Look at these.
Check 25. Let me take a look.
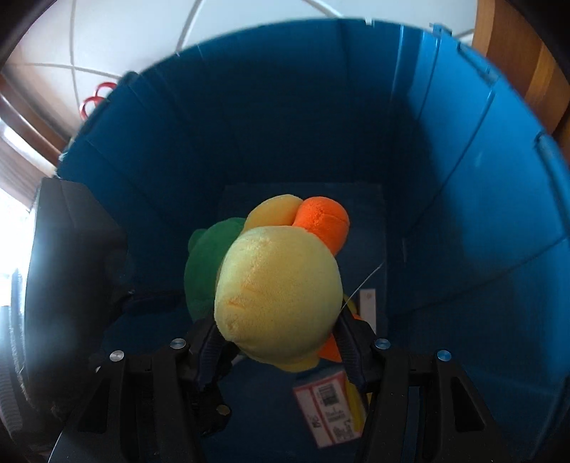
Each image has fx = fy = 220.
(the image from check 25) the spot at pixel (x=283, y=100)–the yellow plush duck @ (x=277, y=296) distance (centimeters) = 27.8
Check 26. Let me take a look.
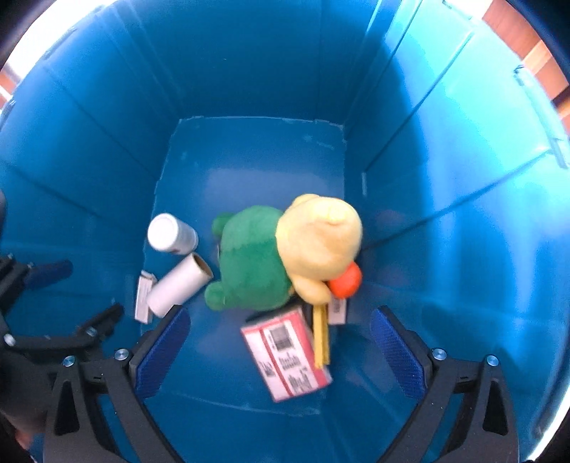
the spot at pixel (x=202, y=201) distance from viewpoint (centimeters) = 31.7
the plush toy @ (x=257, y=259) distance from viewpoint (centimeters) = 21.4
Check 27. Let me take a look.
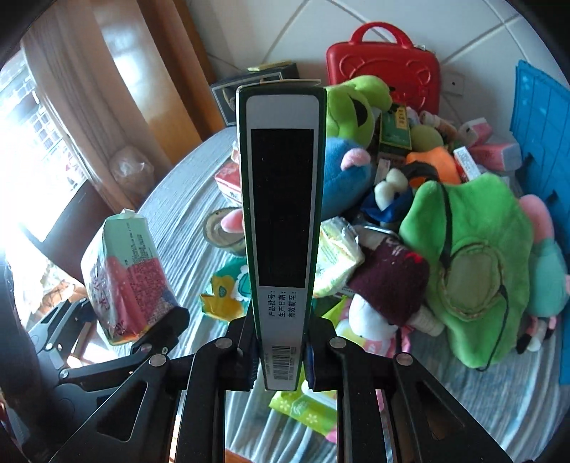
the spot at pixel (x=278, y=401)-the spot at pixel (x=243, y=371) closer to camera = spot at pixel (x=243, y=371)
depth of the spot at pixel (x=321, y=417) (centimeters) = 18.2
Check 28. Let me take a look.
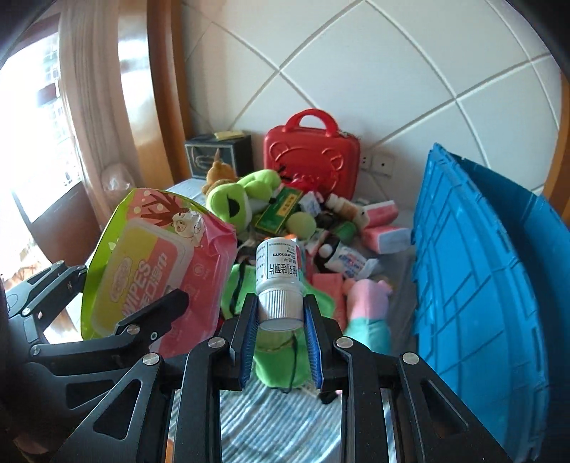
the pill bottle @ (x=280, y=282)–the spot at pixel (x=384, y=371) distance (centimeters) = 7.2
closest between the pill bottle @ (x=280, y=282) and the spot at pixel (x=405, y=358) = spot at pixel (x=405, y=358)
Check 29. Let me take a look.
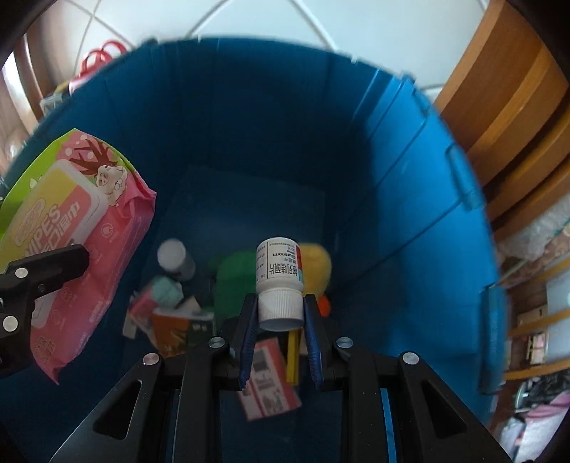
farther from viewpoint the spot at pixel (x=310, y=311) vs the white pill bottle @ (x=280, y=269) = white pill bottle @ (x=280, y=269)
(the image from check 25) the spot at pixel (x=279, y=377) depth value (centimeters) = 29.0
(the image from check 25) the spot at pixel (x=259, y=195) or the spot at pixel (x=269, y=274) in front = spot at pixel (x=269, y=274)
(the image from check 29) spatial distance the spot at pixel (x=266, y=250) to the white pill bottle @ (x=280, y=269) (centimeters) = 1.6
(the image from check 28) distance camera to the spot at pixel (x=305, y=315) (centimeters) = 11.0
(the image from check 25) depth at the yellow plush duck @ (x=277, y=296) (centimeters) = 8.1
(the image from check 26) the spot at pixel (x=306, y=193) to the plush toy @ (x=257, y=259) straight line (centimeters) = 14.9
